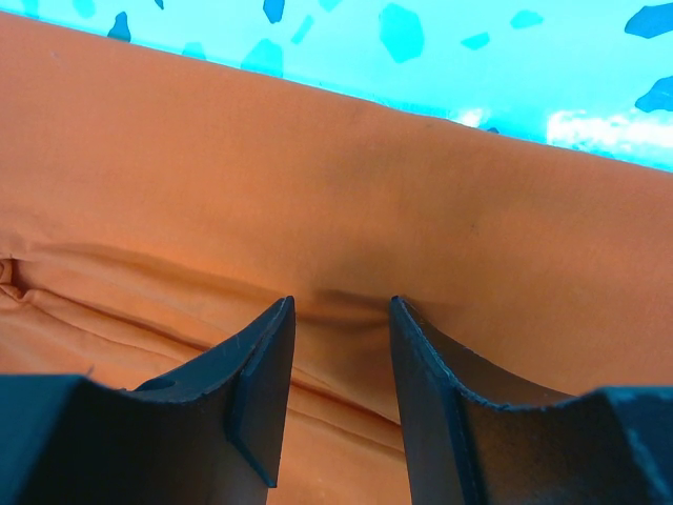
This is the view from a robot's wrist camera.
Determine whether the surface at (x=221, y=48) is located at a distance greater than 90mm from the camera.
yes

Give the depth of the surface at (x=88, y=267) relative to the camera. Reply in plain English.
The estimated depth of the surface at (x=88, y=267) from the camera is 198mm.

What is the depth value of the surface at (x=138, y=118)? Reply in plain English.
Relative to the camera, the surface at (x=138, y=118) sits at a depth of 172mm.

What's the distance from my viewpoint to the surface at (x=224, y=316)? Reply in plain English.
The depth of the surface at (x=224, y=316) is 179mm.

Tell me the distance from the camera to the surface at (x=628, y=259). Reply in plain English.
The image puts the surface at (x=628, y=259) at a depth of 125mm.

